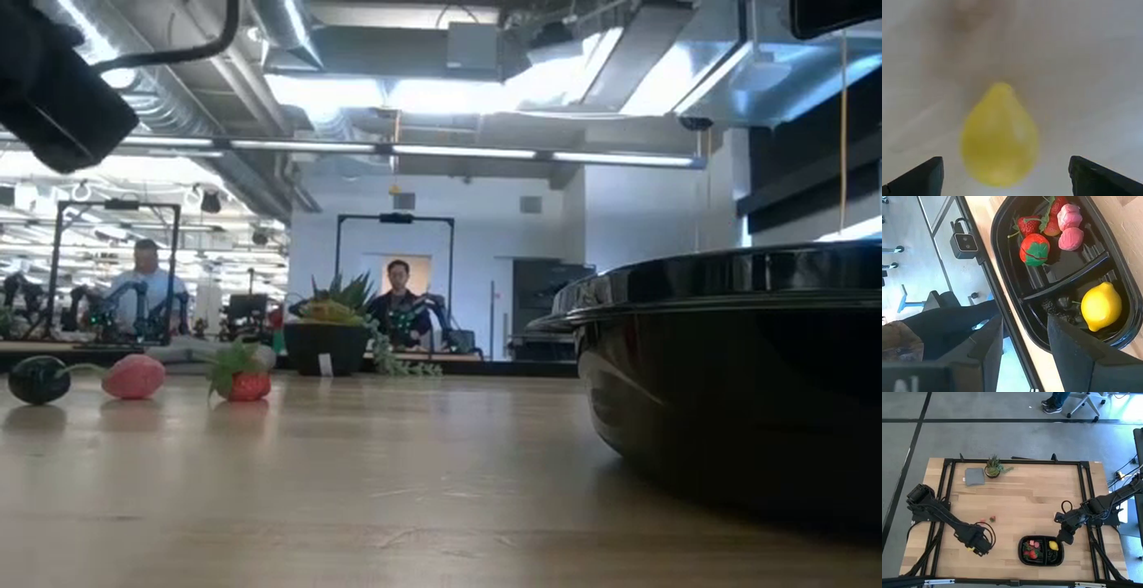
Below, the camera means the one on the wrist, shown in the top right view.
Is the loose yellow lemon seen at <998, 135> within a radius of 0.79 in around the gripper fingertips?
nope
